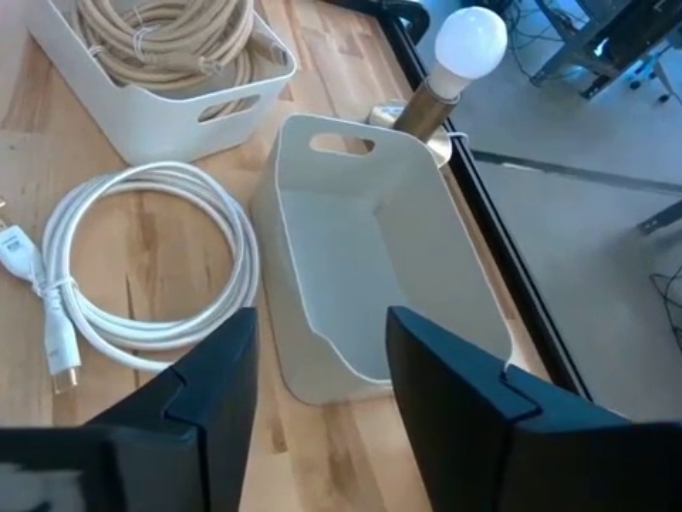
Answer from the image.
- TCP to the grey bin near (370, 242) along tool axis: 29.1 cm
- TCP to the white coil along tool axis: 19.0 cm
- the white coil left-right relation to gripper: Left
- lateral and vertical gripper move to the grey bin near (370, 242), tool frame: Right 6.0 cm and down 7.8 cm
